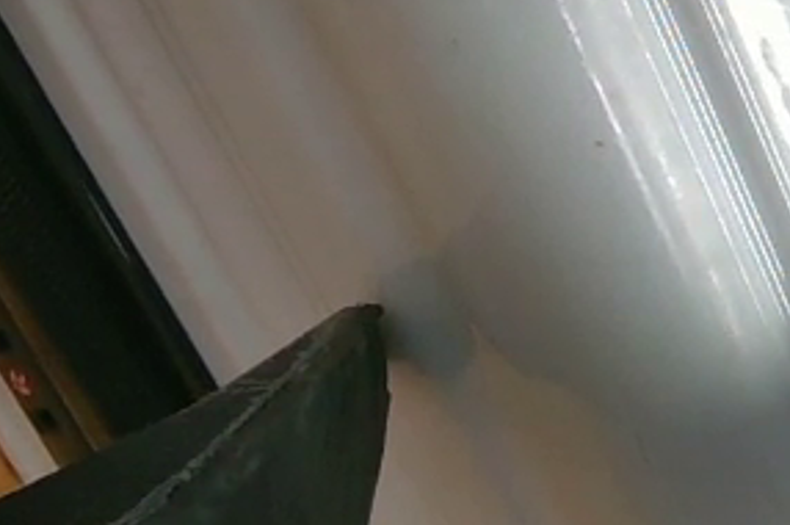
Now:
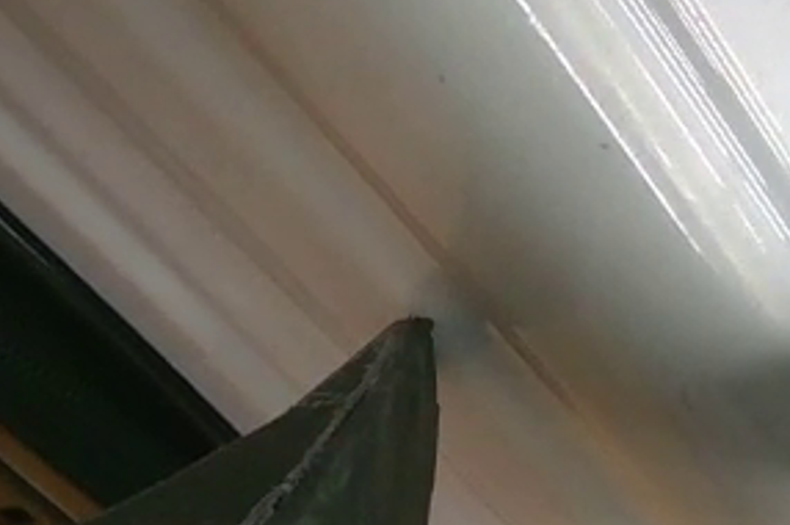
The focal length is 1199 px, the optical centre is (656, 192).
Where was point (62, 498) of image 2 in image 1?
moved
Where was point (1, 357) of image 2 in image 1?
moved
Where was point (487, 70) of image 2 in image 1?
moved
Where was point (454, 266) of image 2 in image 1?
moved
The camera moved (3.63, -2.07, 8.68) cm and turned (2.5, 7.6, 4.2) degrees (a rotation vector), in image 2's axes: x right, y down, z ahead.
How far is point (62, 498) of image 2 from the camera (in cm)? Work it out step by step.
Match in image 1: it moved, so can't triangulate
Depth ≈ 15.4 cm
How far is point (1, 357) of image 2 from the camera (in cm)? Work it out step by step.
Match in image 1: it moved, so can't triangulate
Depth ≈ 14.6 cm
